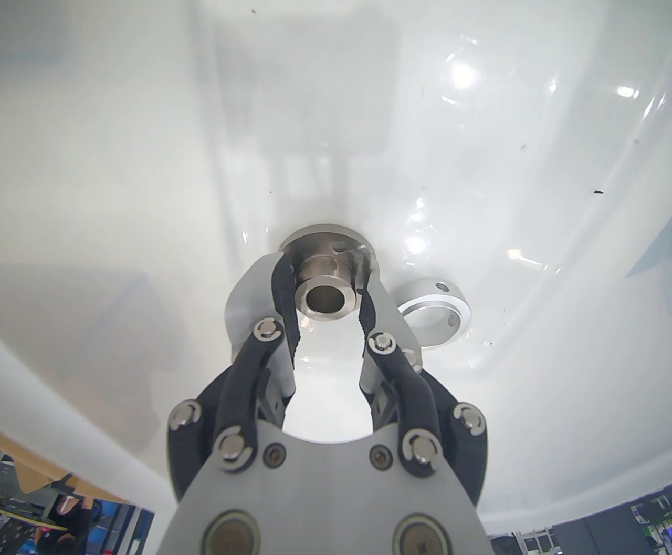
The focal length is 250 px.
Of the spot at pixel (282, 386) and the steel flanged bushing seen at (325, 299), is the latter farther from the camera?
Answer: Yes
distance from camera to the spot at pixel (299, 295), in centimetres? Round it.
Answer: 12
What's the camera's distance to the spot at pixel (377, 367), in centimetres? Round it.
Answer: 8
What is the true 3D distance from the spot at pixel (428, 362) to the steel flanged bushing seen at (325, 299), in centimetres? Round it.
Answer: 12
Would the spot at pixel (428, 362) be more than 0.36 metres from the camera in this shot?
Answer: No
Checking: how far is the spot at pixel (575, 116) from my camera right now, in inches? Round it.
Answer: 4
